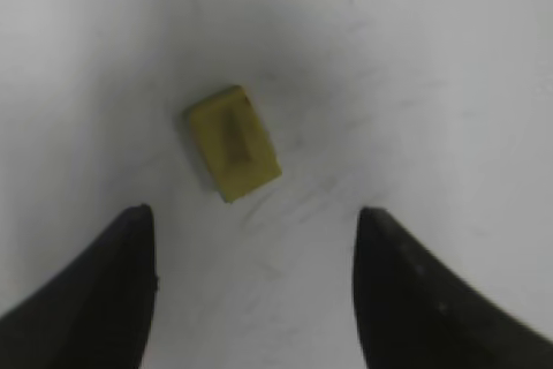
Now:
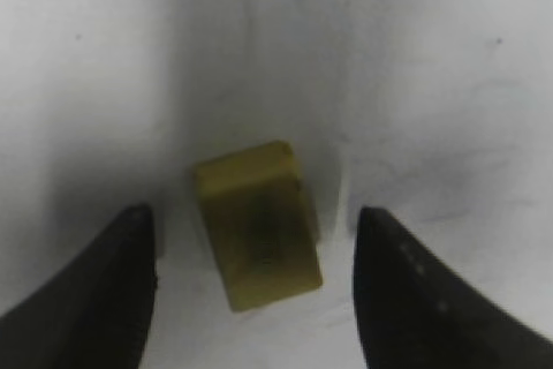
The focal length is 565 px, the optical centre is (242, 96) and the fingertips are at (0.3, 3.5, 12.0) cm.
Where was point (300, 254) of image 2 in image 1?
[261, 152]
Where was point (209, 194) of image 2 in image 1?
[194, 120]
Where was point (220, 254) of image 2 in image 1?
[208, 161]
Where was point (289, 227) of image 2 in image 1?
[250, 133]
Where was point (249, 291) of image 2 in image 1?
[233, 184]
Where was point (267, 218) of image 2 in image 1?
[234, 128]
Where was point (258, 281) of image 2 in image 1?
[238, 177]
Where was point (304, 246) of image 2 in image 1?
[263, 145]
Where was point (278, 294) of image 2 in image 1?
[253, 184]
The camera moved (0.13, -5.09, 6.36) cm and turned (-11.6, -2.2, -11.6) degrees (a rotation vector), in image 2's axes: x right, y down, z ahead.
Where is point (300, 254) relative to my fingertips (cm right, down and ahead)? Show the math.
Match in image 1: (261, 152)
Lens distortion: small
With the camera's turn undone = (261, 152) rotated by (11.6, 2.2, 11.6) degrees = (283, 43)
Parallax in y = 43 - 254 = -211 px
Pixels from centre = 43 - 96 = -53 px
Depth = (focal length * move down - pixels from centre * move ahead) / parallax = (565 * (-5.09) - (-53) * 6.36) / (-211) = (-2875.85 - (-337.08)) / (-211) = -2538.77 / (-211) = 12.0 cm
Right of the camera = (x - centre x) * depth / focal length = (300 - 242) * 12.0 / 565 = 1.2 cm
Down from the camera = (y - centre y) * depth / focal length = (254 - 96) * 12.0 / 565 = 3.4 cm
From the fingertips = (right, down, depth) - fingertips = (1.2, 3.4, 12.0) - (0.3, 3.5, 12.0) = (0.9, -0.1, 0.0) cm
Between the fingers? yes
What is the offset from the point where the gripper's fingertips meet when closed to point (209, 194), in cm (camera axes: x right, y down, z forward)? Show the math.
Match in image 1: (194, 120)
Lens distortion: small
With the camera's turn undone = (194, 120) rotated by (11.6, 2.2, 11.6) degrees = (223, -2)
Parallax in y = -2 - 194 = -196 px
Pixels from centre = -2 - 96 = -98 px
Depth = (focal length * move down - pixels from centre * move ahead) / parallax = (565 * (-5.09) - (-98) * 6.36) / (-196) = (-2875.85 - (-623.28)) / (-196) = -2252.57 / (-196) = 11.5 cm
Right of the camera = (x - centre x) * depth / focal length = (209 - 242) * 11.5 / 565 = -0.7 cm
Down from the camera = (y - centre y) * depth / focal length = (194 - 96) * 11.5 / 565 = 2.0 cm
From the fingertips = (right, down, depth) - fingertips = (-0.7, 2.0, 11.5) - (0.3, 3.5, 12.0) = (-1.0, -1.5, -0.5) cm
Between the fingers? maybe
